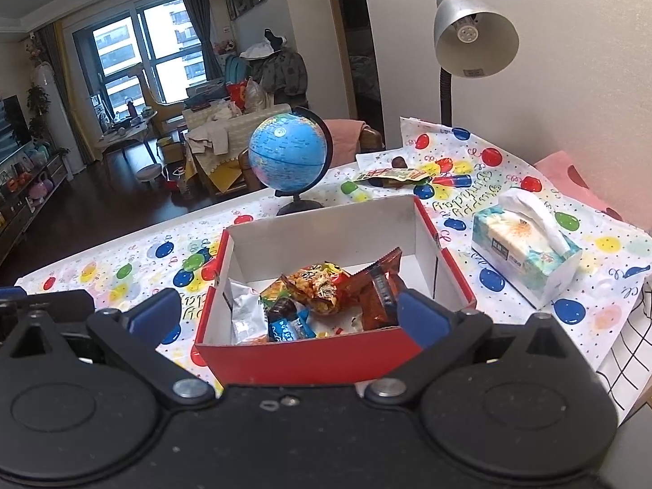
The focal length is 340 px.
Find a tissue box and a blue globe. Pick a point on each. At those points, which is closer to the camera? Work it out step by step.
Tissue box: pixel (506, 239), depth: about 38.4 cm
Blue globe: pixel (287, 147), depth: about 53.5 cm
Compare the depths: 38.4 < 53.5
Answer: tissue box
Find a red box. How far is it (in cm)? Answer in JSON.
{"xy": [351, 234], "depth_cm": 48.6}
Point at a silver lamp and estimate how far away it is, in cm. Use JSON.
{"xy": [476, 42], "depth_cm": 42.2}
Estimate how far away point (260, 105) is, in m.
2.177
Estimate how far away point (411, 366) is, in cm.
6.3
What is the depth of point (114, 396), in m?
0.049
